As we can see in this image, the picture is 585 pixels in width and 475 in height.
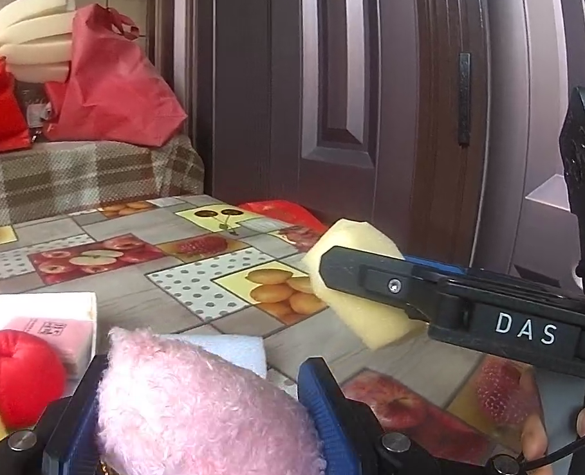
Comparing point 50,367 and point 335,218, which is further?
point 335,218

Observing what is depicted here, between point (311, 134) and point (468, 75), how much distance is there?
18.48 inches

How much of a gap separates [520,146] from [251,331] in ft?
1.835

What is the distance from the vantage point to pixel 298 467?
0.078 metres

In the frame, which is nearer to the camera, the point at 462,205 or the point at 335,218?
the point at 462,205

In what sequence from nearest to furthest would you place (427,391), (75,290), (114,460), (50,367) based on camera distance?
(114,460)
(50,367)
(427,391)
(75,290)

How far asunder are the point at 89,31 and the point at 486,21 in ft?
2.355

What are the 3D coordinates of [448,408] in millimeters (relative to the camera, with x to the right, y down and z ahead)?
(117, 115, 248)

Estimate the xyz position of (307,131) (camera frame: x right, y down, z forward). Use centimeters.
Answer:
(4.3, -25.4, 93.4)

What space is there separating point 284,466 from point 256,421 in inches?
0.49

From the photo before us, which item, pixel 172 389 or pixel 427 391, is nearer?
pixel 172 389

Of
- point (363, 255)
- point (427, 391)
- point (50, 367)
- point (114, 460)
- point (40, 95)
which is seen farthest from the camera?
point (40, 95)

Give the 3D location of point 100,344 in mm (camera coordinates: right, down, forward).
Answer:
(-149, 84, 278)

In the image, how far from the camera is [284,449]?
0.260 feet

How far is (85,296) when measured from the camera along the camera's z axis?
10.77 inches

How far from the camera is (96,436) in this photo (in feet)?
0.246

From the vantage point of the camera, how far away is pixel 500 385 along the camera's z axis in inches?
10.78

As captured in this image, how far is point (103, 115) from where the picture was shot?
709 mm

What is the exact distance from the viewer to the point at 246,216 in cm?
67.1

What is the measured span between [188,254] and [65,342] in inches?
10.36

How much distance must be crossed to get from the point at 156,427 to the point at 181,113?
805mm

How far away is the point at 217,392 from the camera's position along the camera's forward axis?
81 mm

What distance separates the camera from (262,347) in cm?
27.5
